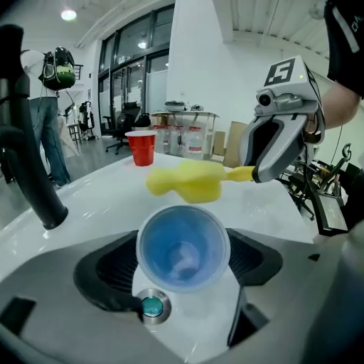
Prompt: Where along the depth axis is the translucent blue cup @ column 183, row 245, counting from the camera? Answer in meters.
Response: 0.096 m

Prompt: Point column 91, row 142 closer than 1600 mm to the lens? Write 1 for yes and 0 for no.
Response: 0

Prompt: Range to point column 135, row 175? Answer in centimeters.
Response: 22.2 cm

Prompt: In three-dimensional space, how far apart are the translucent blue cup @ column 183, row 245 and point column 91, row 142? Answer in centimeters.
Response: 410.6 cm

